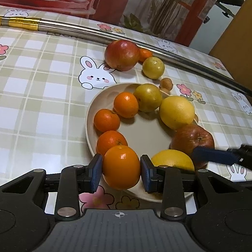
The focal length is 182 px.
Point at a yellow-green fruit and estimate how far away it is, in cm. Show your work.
Position in the image: (148, 97)
Edge pixels: (144, 83), (153, 111)
Span in the image = √((153 - 144)² + (111 - 83)²) = 29 px
Physical span ≈ 4.6 cm
Depth = focal length × physical span / span in the image = 182 × 4.6 / 29 = 28.9 cm
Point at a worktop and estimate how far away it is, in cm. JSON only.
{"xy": [14, 97], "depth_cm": 23.4}
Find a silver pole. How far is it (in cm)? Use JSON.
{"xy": [99, 32], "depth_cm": 38.4}
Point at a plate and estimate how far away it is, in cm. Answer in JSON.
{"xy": [143, 140], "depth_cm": 26.5}
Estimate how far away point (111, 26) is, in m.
0.495
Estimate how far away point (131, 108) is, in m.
0.259
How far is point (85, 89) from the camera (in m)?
0.293
